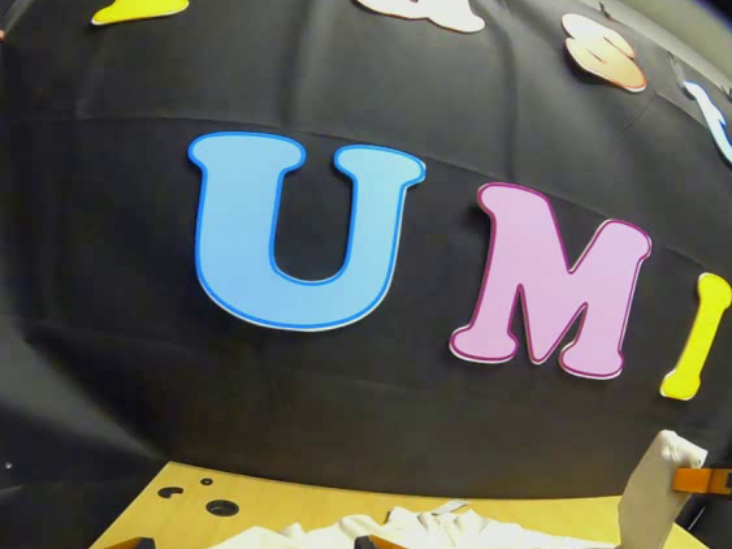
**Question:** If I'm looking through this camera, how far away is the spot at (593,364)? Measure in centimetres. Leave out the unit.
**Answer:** 66.6

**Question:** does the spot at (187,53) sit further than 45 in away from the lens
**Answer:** nope

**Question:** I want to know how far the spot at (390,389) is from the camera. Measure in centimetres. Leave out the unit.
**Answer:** 63.8

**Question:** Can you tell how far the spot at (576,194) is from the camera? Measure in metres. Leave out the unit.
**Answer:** 0.648

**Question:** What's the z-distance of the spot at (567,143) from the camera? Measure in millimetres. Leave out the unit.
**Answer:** 644

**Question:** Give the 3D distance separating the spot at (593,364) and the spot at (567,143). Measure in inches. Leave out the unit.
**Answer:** 17.1

